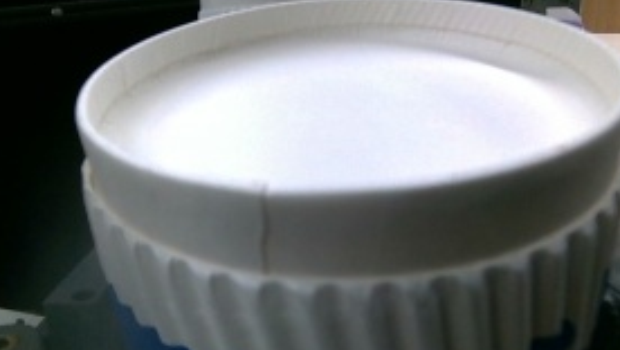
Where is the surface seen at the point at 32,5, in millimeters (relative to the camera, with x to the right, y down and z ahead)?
(-615, -375, 1084)

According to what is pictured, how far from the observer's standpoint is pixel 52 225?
1.211 meters

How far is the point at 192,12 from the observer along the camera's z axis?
1.263 m

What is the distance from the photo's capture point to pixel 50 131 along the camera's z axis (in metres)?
1.157

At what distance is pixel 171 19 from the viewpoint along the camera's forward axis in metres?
1.243

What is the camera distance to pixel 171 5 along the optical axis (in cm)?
123.4

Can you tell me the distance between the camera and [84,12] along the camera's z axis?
1.133 meters

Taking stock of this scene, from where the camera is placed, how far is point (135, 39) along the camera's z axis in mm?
1210

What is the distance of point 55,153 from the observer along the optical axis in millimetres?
1173

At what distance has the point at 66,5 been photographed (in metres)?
1.115
